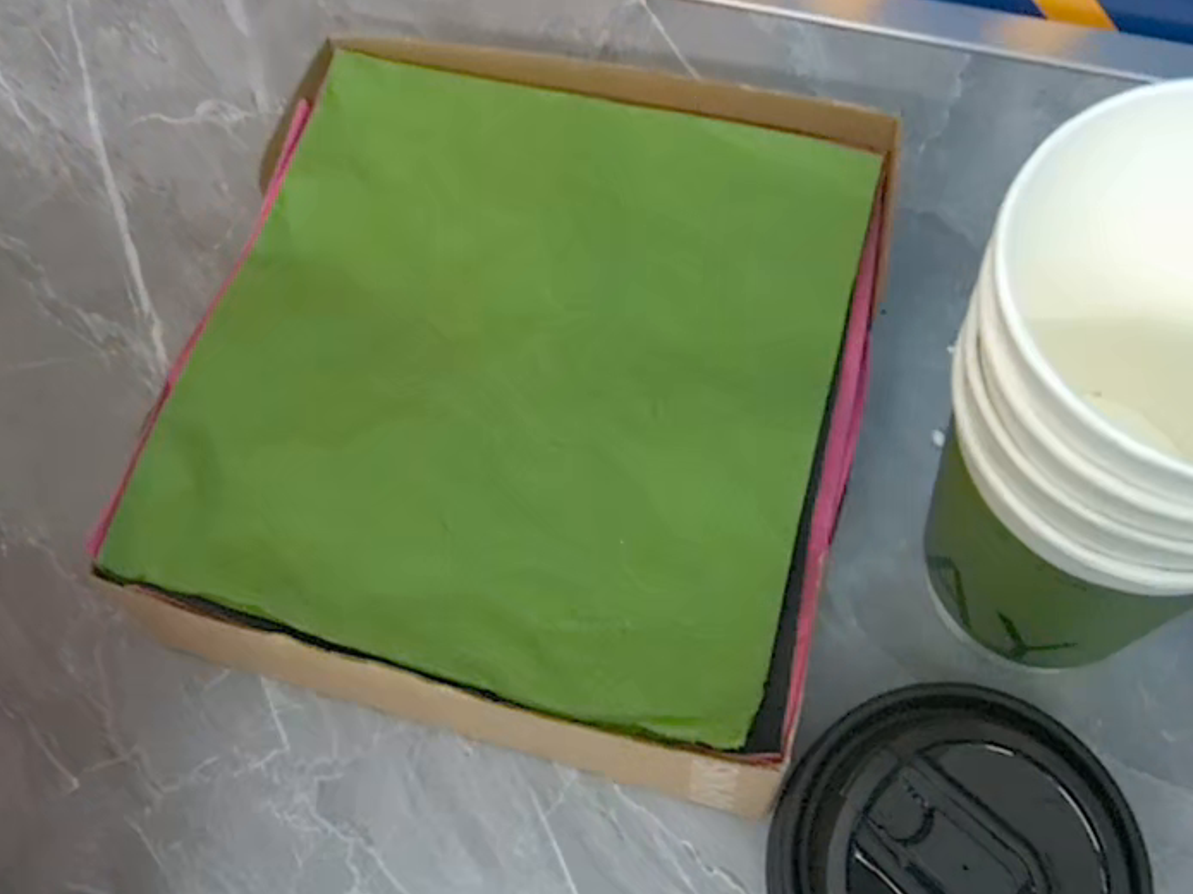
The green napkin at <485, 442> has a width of 0.201 meters.
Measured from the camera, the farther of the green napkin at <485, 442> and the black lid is the green napkin.
